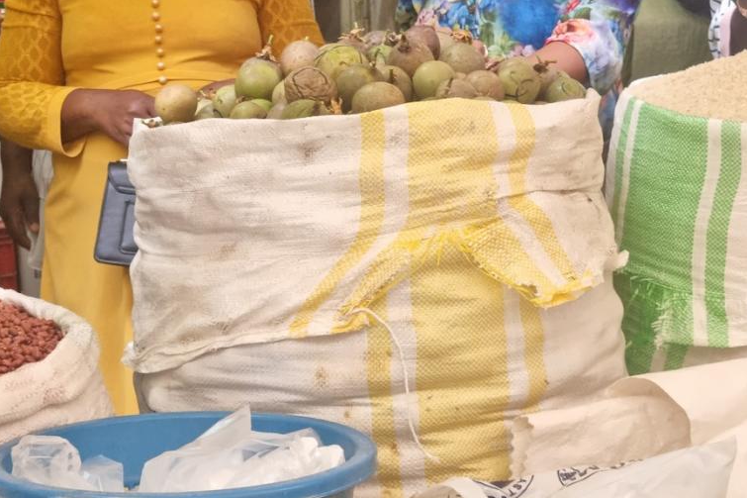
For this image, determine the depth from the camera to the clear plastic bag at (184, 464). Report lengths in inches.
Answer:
The depth is 62 in.
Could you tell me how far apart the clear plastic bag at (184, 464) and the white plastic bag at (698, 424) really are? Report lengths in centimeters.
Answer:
Just about 59 cm.
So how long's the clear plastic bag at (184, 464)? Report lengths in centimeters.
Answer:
It measures roughly 34 cm.
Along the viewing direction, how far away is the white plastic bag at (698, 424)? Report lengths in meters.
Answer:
I'd say 1.76 m.
